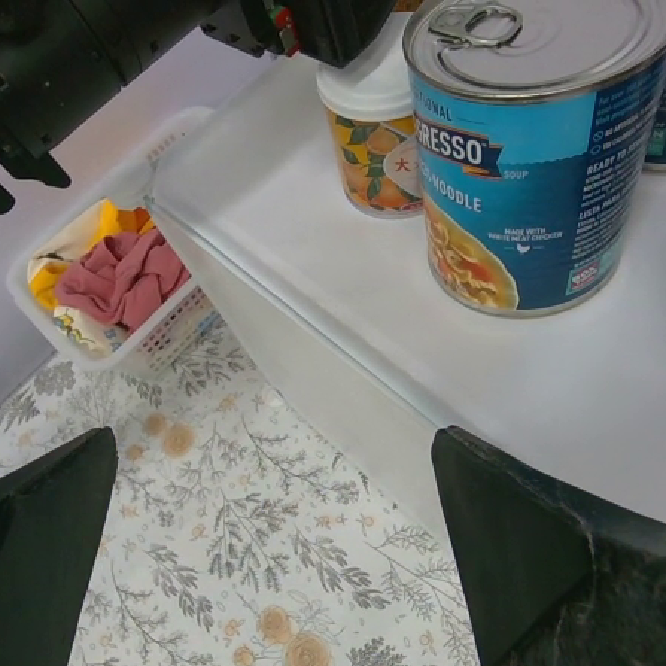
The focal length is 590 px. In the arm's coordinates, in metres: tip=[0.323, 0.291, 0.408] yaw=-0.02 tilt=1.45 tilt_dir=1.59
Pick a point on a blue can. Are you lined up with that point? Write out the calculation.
Blue can: pixel (541, 149)
Where the gripper would land if lowered straight down: (439, 638)
Error right in the image ≈ 0.084 m
Error up in the image ≈ 0.091 m
Image right, in the arm's axes = (cos(yaw), sin(yaw)) = (cos(-0.02), sin(-0.02)) = (1.000, -0.020)
Image up, in the arm's axes = (-sin(yaw), cos(yaw)) = (0.020, 1.000)
Move = error right · image right + error up · image up = 0.084 · (1.000, -0.020) + 0.091 · (0.020, 1.000) = (0.086, 0.089) m
New position = tip + move = (0.323, 0.291) + (0.086, 0.089) = (0.409, 0.380) m
Distance to move = √(0.086² + 0.089²) = 0.124 m
Lined up (within 0.02 m)? 0.124 ≥ 0.02, so no
